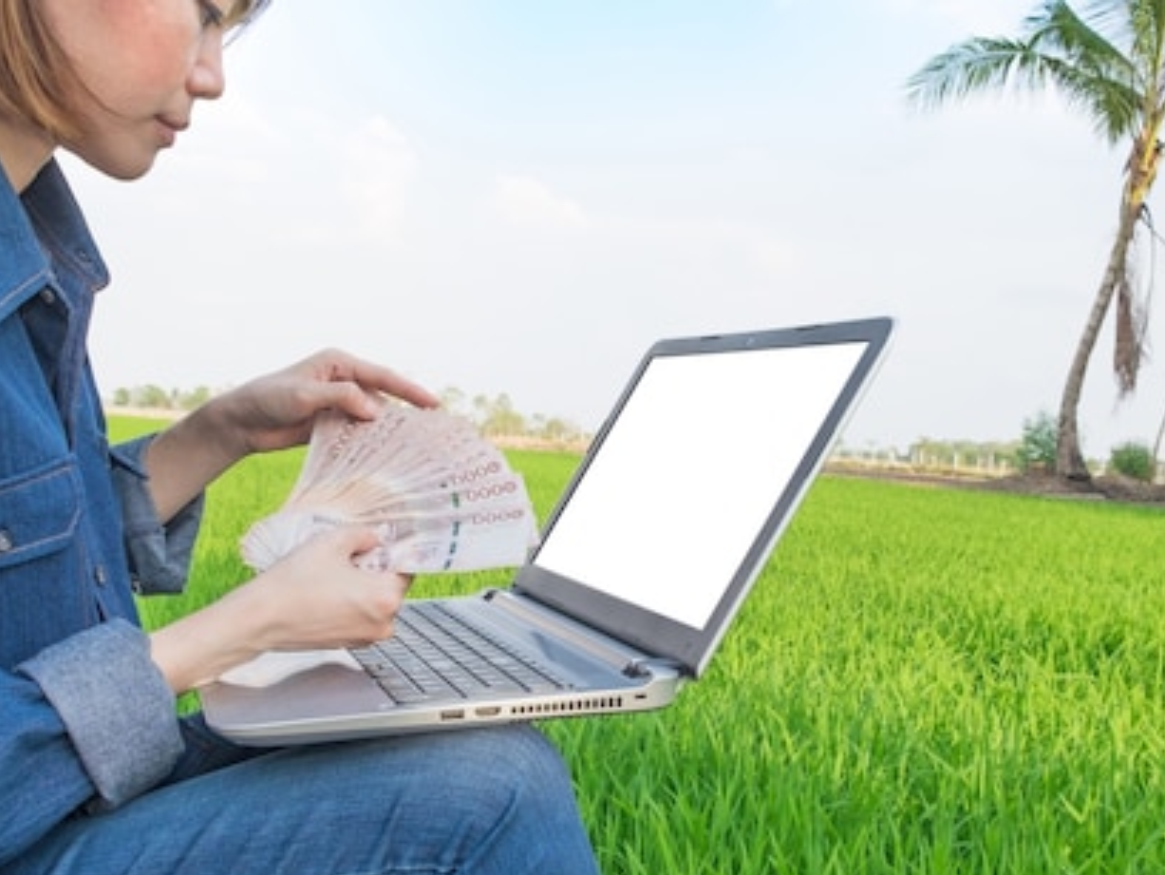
### From the camera, how far is the stack of banknotes located at (405, 494)? Round it.
4 ft

